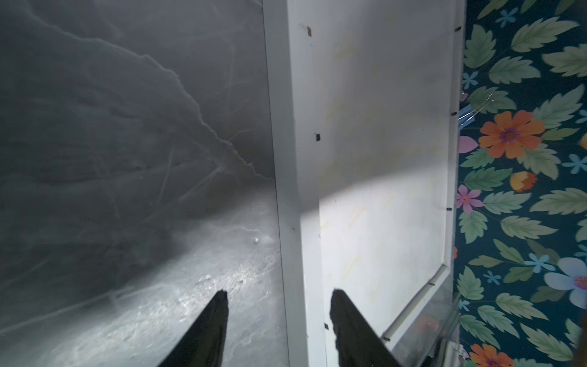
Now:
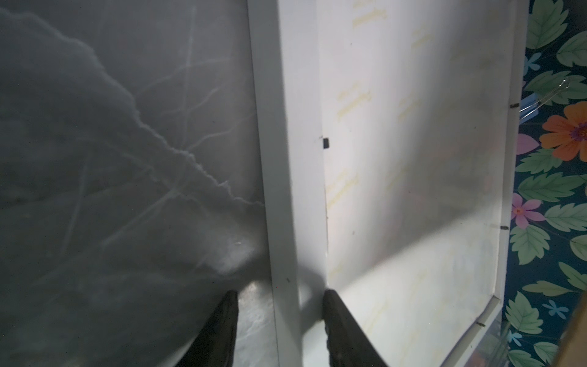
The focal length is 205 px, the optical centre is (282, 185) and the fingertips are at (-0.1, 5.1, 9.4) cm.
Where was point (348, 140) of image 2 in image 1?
[332, 136]
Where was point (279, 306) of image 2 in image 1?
[285, 253]
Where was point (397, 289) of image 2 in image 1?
[366, 249]
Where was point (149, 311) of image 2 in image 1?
[205, 247]
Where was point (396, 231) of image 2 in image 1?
[364, 203]
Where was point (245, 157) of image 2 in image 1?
[263, 146]
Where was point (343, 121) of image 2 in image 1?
[329, 122]
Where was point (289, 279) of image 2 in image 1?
[294, 228]
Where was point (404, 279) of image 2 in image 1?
[371, 243]
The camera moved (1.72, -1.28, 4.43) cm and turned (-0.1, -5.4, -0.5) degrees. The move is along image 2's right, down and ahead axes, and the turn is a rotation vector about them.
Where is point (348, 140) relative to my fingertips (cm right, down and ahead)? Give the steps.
Match in image 1: (332, 136)
Lens distortion: small
Without the rotation = (332, 136) rotated by (0.1, 5.4, 0.5) degrees = (353, 135)
Disparity in x = 353 - 348 = 5 px, too small to triangulate
Depth: about 9.6 cm
Right of the camera = (x - centre x) * depth / focal length = (348 - 282) * 9.6 / 205 = 3.1 cm
Down from the camera = (y - centre y) * depth / focal length = (140 - 185) * 9.6 / 205 = -2.1 cm
From the fingertips = (right, down, depth) - fingertips = (3.1, -2.1, 9.6) - (-0.1, 5.1, 9.4) = (3.2, -7.2, 0.2) cm
Between the fingers? no
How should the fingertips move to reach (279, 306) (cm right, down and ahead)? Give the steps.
Match in image 1: (285, 253)
Lens distortion: small
Without the rotation = (285, 253) rotated by (0.1, 5.4, 0.5) degrees = (304, 253)
Disparity in y = 253 - 306 = -53 px
Pixels from centre = 253 - 185 = 68 px
Depth = (focal length * move down - pixels from centre * move ahead) / disparity = (205 * (-1.28) - 68 * 4.43) / (-53) = (-262.4 - 301.24) / (-53) = -563.64 / (-53) = 10.6 cm
Right of the camera: about -0.2 cm
Down from the camera: about 5.8 cm
From the fingertips = (right, down, depth) - fingertips = (-0.2, 5.8, 10.6) - (-0.1, 5.1, 9.4) = (-0.1, 0.7, 1.2) cm
Between the fingers? maybe
